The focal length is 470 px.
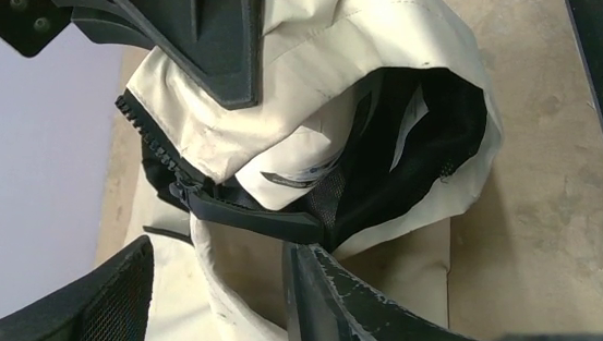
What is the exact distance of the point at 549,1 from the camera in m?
0.35

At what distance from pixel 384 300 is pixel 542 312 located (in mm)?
255

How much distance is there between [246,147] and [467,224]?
231 millimetres

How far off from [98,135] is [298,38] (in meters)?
0.73

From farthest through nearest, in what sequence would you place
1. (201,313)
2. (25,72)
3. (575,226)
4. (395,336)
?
(25,72), (201,313), (575,226), (395,336)

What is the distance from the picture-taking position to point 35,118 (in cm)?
73.3

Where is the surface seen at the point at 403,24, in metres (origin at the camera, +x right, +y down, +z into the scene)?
(0.037, -0.054, 0.179)

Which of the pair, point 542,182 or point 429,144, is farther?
point 542,182

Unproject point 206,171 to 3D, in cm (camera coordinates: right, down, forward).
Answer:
(-3.5, 0.0, 16.9)

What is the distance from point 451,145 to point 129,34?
0.17 meters

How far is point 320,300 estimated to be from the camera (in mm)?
99

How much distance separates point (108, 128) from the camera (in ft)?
2.74

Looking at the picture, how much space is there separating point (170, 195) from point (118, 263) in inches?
18.74

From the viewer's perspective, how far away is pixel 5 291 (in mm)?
645

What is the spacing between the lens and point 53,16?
0.25 m

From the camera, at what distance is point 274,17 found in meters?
0.18

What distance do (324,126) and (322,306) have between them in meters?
0.11

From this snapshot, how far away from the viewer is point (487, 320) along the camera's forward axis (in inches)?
12.79

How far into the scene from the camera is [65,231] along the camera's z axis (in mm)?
733

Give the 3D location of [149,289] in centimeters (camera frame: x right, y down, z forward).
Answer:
(-4.4, 3.5, 13.3)

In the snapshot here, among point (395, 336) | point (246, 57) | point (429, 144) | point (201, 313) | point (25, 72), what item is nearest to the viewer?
point (395, 336)

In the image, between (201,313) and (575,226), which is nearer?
(575,226)

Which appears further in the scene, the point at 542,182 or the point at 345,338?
the point at 542,182
